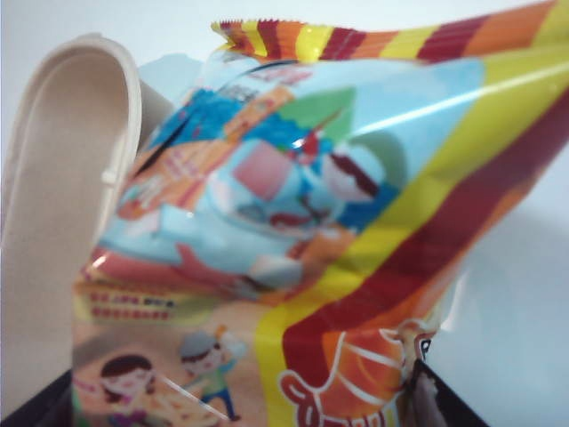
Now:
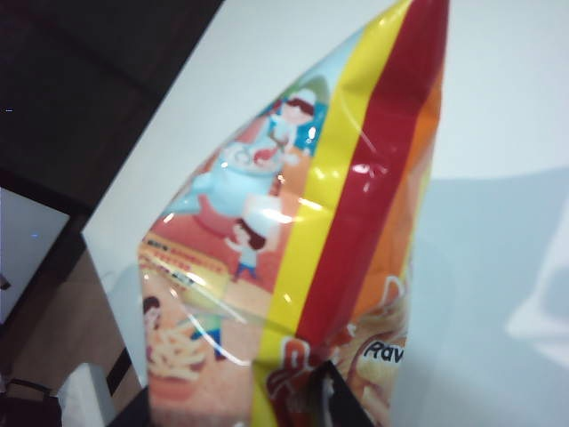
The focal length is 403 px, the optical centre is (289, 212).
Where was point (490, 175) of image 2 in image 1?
out of view
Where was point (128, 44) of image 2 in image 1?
out of view
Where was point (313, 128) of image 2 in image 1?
moved
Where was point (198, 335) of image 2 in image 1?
moved
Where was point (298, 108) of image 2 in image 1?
moved
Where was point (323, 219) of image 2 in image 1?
moved
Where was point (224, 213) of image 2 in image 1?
moved
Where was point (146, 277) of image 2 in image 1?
moved
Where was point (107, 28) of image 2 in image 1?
out of view
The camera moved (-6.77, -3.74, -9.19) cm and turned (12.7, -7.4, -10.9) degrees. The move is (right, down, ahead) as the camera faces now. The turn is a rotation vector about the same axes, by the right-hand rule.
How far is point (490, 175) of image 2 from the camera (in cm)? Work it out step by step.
Match in image 1: out of view, so can't triangulate
Depth ≈ 26.2 cm
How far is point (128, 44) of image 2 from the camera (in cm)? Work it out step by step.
Match in image 1: out of view, so can't triangulate
Depth ≈ 238.1 cm
